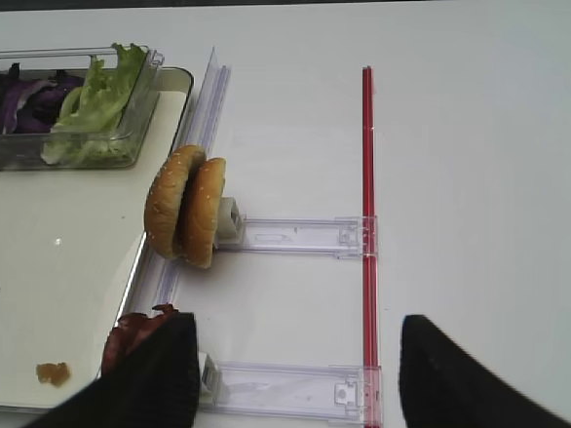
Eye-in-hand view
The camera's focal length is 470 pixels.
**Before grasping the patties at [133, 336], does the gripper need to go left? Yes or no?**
Yes.

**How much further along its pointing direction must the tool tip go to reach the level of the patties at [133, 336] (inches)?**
About 6 in.

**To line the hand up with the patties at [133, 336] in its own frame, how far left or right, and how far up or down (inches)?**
Left: 4 in; down: 4 in.

